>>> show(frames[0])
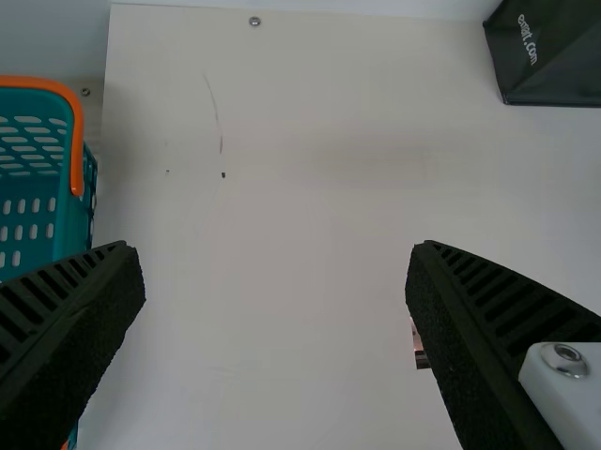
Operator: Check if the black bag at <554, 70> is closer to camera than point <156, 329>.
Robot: no
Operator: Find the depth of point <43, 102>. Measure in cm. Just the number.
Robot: 36
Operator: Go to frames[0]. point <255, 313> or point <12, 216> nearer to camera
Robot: point <255, 313>
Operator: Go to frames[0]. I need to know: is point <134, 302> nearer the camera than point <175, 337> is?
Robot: yes
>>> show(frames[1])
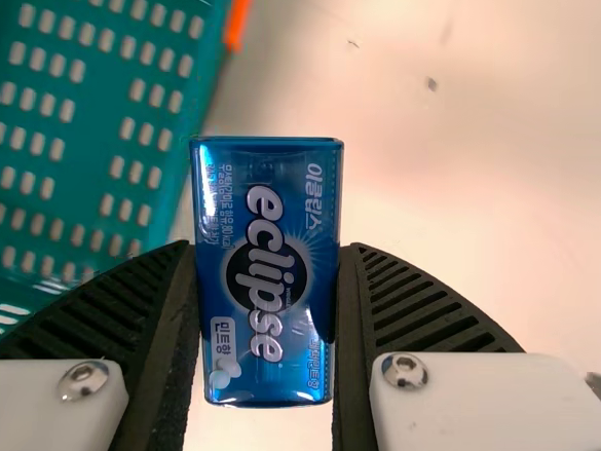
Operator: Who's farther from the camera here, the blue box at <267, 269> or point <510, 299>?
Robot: point <510, 299>
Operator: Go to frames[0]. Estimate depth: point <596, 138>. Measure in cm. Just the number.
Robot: 47
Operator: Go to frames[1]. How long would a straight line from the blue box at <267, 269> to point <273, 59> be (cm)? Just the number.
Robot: 18
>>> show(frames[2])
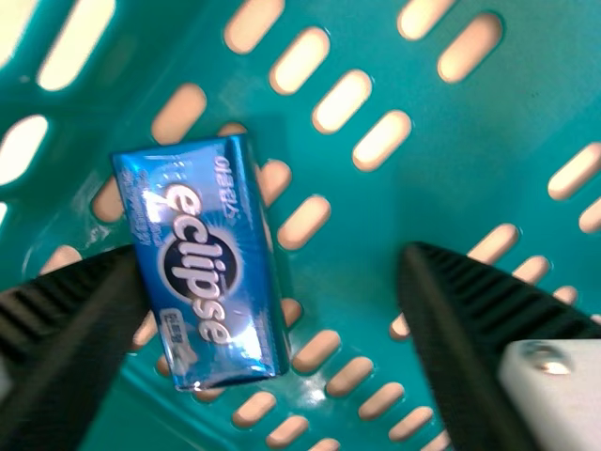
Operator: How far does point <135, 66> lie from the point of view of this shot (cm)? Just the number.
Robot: 10
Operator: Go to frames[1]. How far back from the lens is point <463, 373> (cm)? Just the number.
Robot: 7
